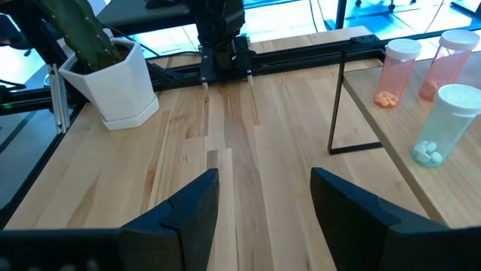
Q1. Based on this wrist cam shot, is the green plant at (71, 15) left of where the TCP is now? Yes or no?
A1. yes

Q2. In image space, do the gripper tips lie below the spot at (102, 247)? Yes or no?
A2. no

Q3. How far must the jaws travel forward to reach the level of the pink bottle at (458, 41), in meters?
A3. about 0.122 meters

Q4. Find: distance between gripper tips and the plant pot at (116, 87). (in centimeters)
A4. about 42.2 centimeters

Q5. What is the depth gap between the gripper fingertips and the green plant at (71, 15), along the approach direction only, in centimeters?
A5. about 30.8 centimeters

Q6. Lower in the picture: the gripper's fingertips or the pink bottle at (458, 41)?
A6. the gripper's fingertips

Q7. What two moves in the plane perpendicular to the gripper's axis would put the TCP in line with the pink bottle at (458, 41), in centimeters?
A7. right by 16.9 centimeters and up by 5.9 centimeters

